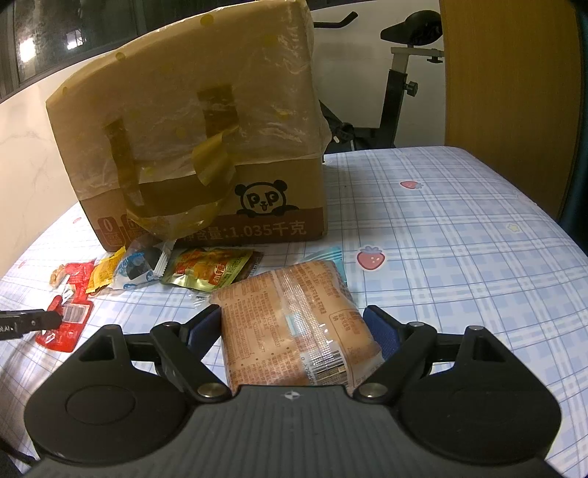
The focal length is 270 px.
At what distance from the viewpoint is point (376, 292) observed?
20.1cm

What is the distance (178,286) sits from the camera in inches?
9.44

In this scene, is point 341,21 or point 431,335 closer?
point 431,335

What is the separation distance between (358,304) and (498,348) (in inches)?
5.27

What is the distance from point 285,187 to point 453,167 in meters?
0.301

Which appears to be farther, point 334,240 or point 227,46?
point 334,240

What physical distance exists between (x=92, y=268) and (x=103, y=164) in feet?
0.423

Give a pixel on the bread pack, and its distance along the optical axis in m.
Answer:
[294, 324], 0.116 m

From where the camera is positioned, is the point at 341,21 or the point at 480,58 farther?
the point at 341,21

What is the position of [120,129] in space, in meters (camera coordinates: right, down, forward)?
(-0.159, -0.107, 0.206)

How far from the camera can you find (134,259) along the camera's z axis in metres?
0.238

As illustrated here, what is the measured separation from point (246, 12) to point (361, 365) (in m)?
0.228

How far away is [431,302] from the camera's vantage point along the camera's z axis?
0.597ft

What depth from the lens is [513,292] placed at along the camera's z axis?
0.166 meters

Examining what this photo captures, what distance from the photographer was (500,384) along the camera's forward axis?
0.046 m

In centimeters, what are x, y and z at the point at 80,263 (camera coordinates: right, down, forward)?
(-26.8, 2.6, 27.5)

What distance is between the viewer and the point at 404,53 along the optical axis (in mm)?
704

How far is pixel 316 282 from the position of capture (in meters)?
0.136
